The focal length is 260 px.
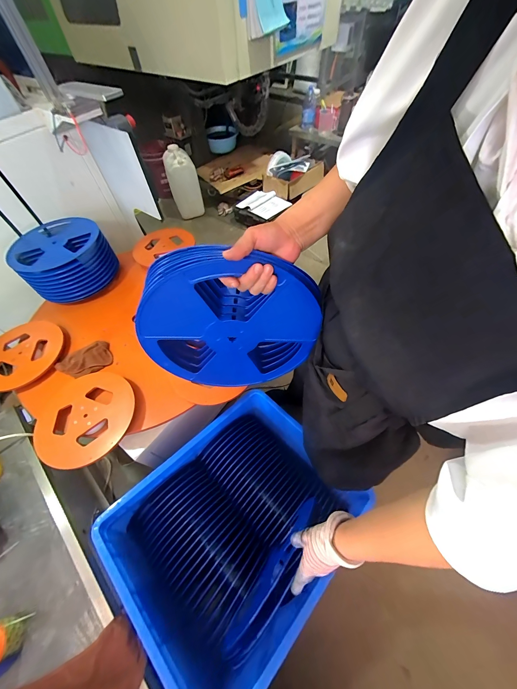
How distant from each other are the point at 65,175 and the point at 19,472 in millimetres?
1121

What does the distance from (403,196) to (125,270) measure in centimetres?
125.3

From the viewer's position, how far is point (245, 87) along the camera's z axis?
207.4 cm

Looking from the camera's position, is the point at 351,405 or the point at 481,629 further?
the point at 481,629

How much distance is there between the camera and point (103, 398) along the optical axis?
30.20 inches

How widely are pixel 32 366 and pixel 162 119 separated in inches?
91.70

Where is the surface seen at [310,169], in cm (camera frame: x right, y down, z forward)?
(41.0, -139.1, 204.1)

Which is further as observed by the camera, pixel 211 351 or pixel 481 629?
pixel 481 629

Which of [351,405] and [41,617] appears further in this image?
[41,617]

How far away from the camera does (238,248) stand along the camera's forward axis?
34.0 centimetres

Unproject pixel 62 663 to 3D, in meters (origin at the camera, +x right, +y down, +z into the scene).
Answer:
(-0.400, 0.651, 0.524)

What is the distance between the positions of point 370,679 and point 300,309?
46.44 inches

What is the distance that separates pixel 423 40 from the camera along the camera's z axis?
18.5 centimetres

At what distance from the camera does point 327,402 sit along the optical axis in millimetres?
451

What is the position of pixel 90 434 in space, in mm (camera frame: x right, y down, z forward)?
(-480, 255, 733)

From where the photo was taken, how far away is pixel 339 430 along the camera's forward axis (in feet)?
1.48

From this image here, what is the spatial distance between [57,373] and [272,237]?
875 mm

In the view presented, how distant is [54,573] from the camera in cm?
61.7

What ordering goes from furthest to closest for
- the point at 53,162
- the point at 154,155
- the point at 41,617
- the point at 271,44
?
the point at 154,155
the point at 271,44
the point at 53,162
the point at 41,617

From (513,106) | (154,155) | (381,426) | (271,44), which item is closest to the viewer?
(513,106)

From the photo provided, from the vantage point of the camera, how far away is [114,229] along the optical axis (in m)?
1.36

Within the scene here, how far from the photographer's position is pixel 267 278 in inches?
14.42

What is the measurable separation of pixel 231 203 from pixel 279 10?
111.4cm
